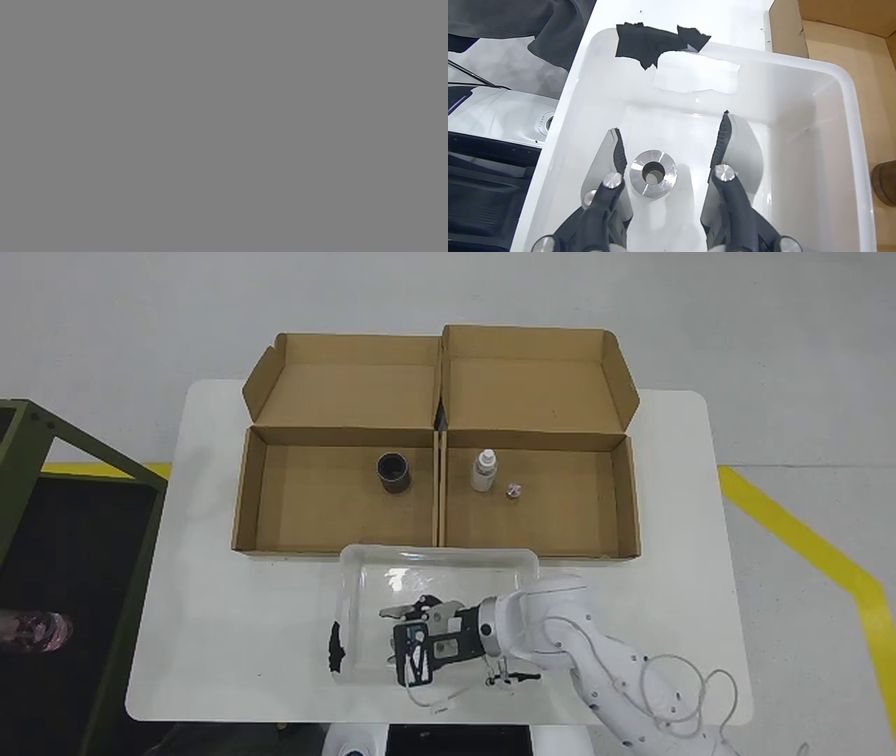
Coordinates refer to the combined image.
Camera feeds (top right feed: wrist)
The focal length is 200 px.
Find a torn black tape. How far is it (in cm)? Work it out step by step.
Position in the image: (649, 41)
Endpoints: (618, 44), (698, 51)
Span in the image = sqrt((698 - 618)**2 + (51 - 44)**2) = 80 px
Real span ~ 6.2 cm
Depth = focal length * real span / span in the image = 200 * 6.2 / 80 = 15.5 cm
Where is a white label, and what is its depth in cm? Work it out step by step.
Position in the image: (696, 76)
Endpoints: (656, 69), (737, 79)
Span in the image = sqrt((737 - 656)**2 + (79 - 69)**2) = 82 px
Real span ~ 7.1 cm
Depth = focal length * real span / span in the image = 200 * 7.1 / 82 = 17.3 cm
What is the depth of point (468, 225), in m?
0.439
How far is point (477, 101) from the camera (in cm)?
47.8
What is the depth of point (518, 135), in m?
0.447
